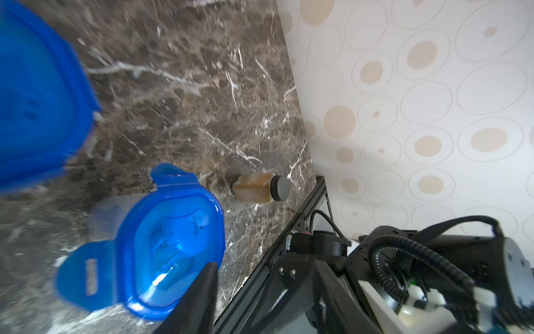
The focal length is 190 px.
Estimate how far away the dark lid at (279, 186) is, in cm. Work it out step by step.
Physical size ~ 4.0 cm
Edge pixels: (279, 175), (280, 200)
Size in the image = sqrt((280 - 279)**2 + (200 - 175)**2) = 25 px
Distance from the camera = focal length * physical size / size in the image = 190 * 4.0 / 25 = 30.4 cm
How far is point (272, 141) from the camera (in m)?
0.487
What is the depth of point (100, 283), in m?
0.099
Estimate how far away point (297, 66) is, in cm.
63.9
